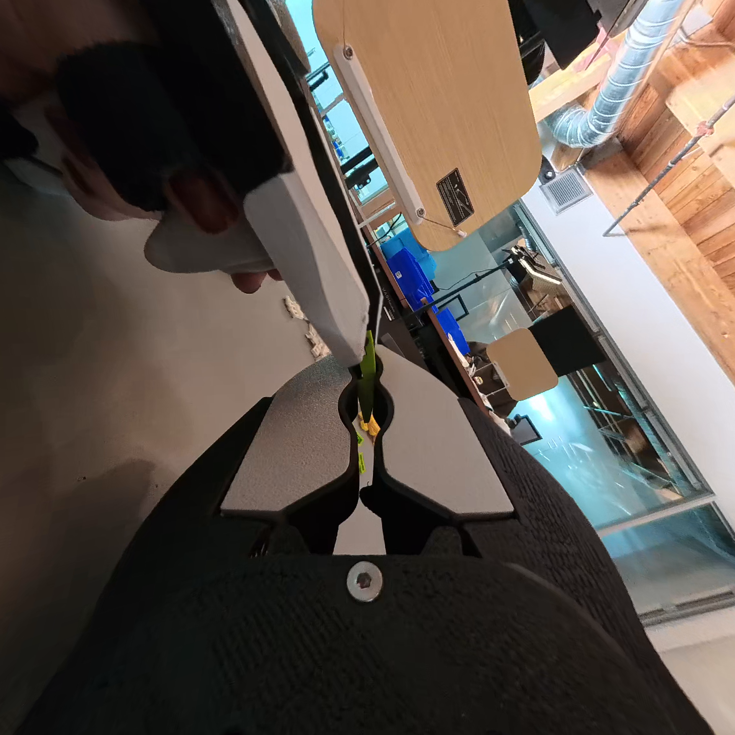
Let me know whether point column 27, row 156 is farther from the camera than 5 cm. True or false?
True.

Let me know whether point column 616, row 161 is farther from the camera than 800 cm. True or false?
False.

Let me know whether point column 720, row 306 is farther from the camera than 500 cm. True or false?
False.

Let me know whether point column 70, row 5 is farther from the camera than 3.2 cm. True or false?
True.

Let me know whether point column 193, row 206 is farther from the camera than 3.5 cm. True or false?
True.

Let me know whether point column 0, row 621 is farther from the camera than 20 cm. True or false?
False.

